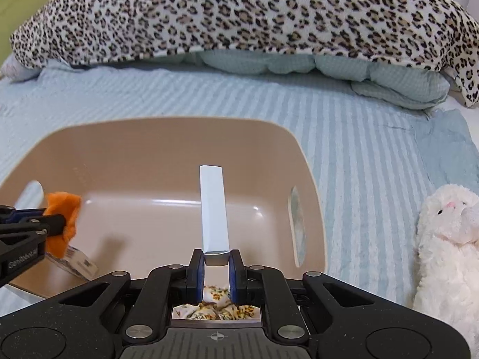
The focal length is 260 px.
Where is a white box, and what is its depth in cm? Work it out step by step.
Location: (213, 210)
Edge pixels: (202, 216), (226, 215)
Size in the image = √((226 − 202)² + (216 − 215)²) = 24 px
True size ≈ 1.3 cm
Distance from the camera = focal length × true size / size in the image = 260 × 1.3 / 24 = 14.1 cm
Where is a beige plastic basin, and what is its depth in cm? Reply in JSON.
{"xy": [163, 134], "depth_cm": 27.7}
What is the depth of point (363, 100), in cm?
54.1
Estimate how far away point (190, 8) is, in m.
0.490
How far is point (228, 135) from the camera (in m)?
0.271
